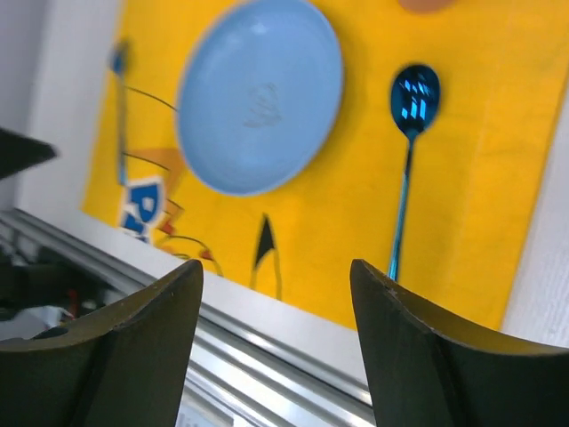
the spot at pixel <400, 243> z distance from camera: 11 inches
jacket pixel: Not found
the plate depth from viewpoint: 14 inches
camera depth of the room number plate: Room number plate not visible
the spot at pixel <545, 246> depth from viewpoint: 9 inches
